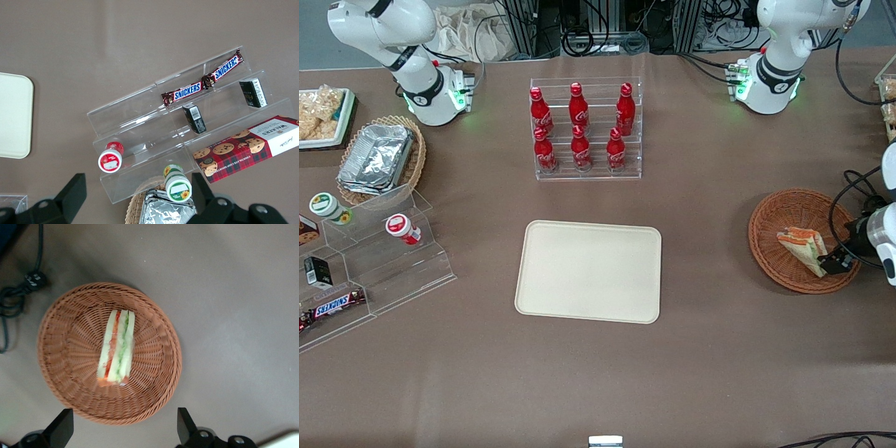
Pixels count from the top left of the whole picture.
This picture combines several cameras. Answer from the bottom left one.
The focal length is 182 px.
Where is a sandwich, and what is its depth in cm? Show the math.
Pixel: (116, 349)
Edges: (102, 345), (132, 351)
Size in pixels = sqrt((132 - 102)**2 + (351 - 345)**2) = 31 px
Physical size ~ 5.1 cm
Depth = focal length * physical size / size in pixels = 182 * 5.1 / 31 = 29.9 cm
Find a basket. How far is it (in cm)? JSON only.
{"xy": [65, 363], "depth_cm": 40.4}
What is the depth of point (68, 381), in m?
0.404
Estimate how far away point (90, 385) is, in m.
0.415
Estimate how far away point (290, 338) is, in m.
0.360
